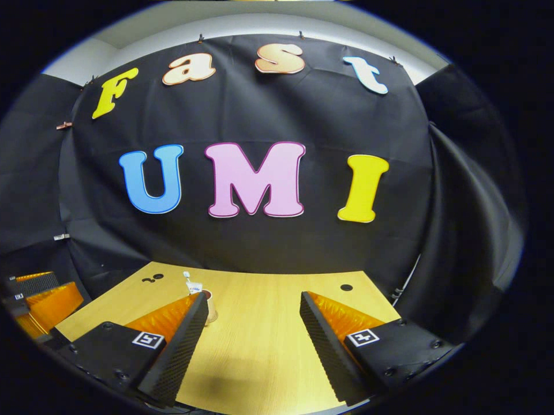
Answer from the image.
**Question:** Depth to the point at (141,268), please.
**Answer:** 76.4 centimeters

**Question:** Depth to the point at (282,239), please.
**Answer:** 73.8 centimeters

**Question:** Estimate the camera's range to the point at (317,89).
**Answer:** 57.3 centimeters

